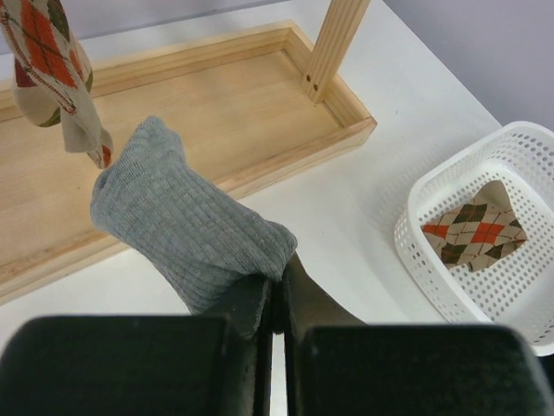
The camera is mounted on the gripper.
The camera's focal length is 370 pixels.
Tell me: the spot at column 167, row 37 or the spot at column 81, row 215, which is nearer the camera? The spot at column 81, row 215 is in front.
Please tell me the depth of the spot at column 130, row 79 as seen from the camera. That's 0.504 m.
Of the spot at column 521, row 270 and the spot at column 547, row 101, which lies nearer to the camera? The spot at column 521, row 270, by the look of it.
depth from camera for the spot at column 540, row 3 It's about 0.604 m away.
What's the distance from my viewpoint to the spot at column 416, row 38? Roughly 0.747 m.
How far are the spot at column 540, row 3 and the spot at column 547, row 101 from each other? 0.167 m or so.
